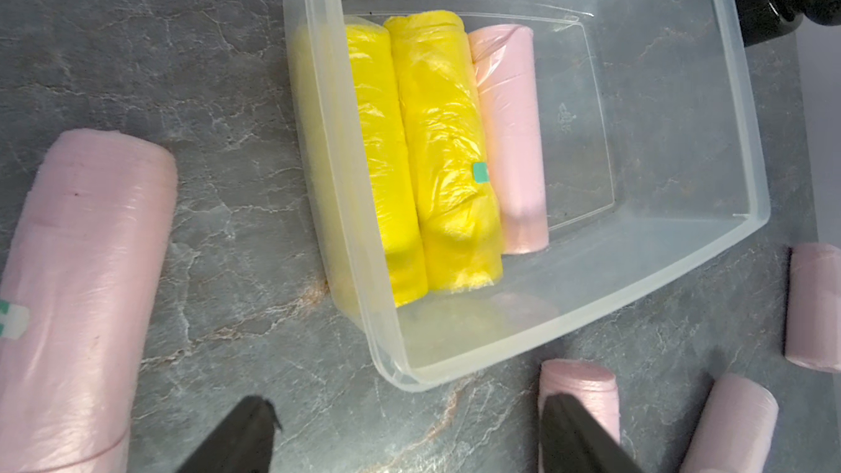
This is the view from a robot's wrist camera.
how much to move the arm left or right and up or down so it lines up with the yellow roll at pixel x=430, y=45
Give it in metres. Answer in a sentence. Translate 0.017 m to the right and 0.049 m up.
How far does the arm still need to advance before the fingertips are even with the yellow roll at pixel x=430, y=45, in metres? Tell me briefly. 0.160 m from the fingertips.
